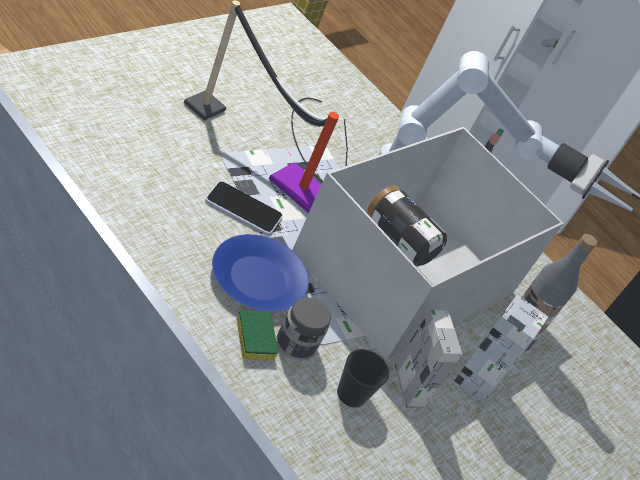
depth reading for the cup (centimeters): 171
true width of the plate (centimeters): 19
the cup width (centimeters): 10
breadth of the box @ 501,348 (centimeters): 7
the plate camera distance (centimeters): 183
